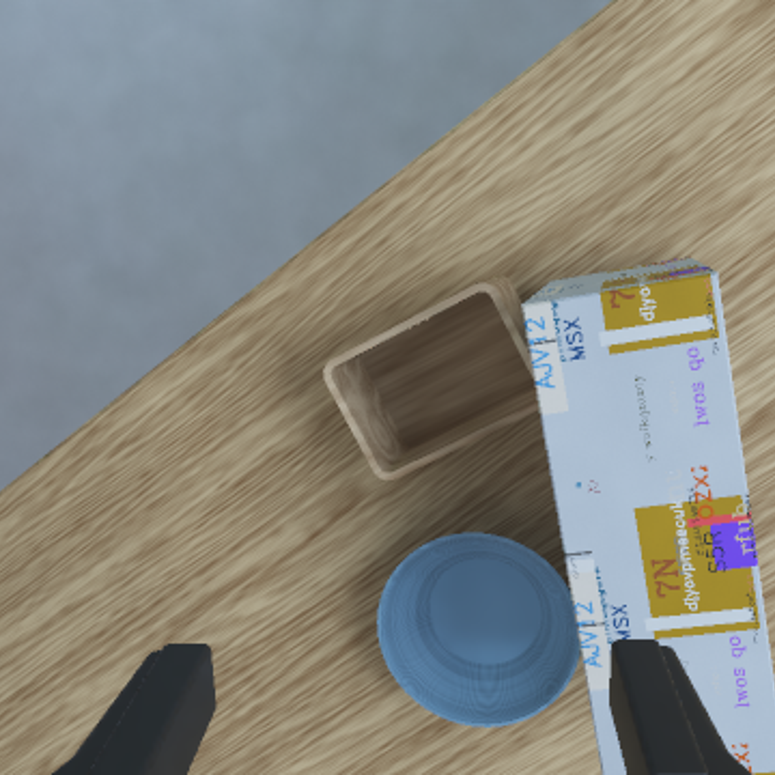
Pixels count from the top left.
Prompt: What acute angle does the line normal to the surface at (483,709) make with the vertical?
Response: 53°

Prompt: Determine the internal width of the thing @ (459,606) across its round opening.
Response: 9.1 cm

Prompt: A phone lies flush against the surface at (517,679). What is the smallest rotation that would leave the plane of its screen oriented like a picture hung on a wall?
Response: 44°

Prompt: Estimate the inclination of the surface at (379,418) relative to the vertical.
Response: 1°

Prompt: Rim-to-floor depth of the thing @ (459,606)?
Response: 2.2 cm

